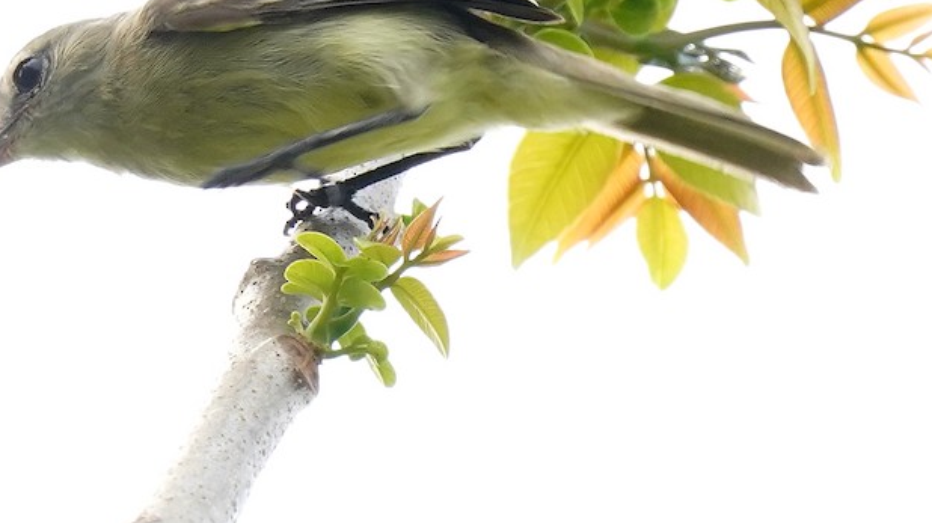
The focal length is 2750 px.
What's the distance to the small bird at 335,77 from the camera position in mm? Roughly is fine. 424 mm
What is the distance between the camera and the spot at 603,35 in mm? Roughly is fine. 375 mm
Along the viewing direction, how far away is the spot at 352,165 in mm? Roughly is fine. 414 mm
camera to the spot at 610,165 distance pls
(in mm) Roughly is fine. 388 mm
